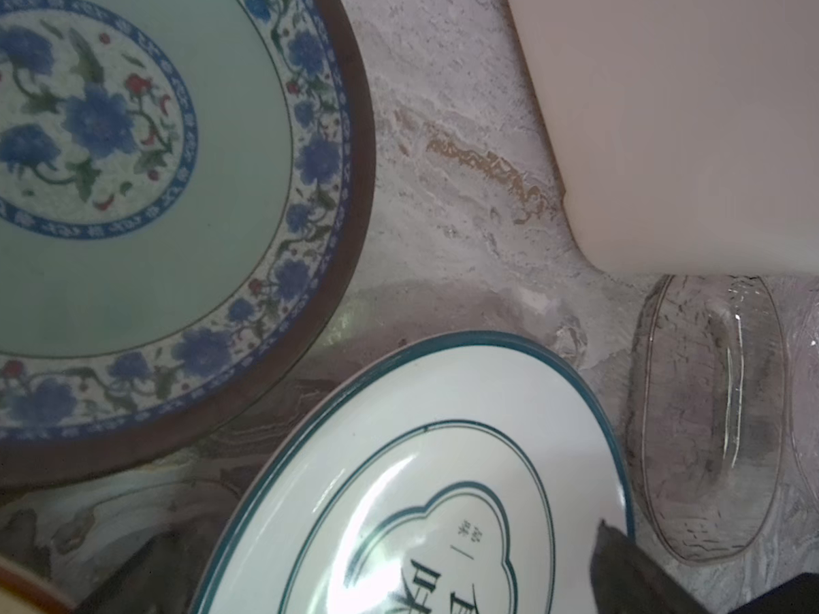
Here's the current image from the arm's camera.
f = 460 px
Query: find the forward offset of the blue-patterned plate near (21, 173) from the fingertips along the gripper's pointing direction
[centimetres] Round it. Number only.
Result: 4
Query: How much should the hand move up or down, in its own frame, to line up with the blue-patterned plate near (21, 173) in centimetres? Round it. Number only. Count down as positive.
Result: -6
Query: left/right distance from the fingertips to the blue-patterned plate near (21, 173)
[centimetres] Round it. Number only. Count left as positive.
Result: 8
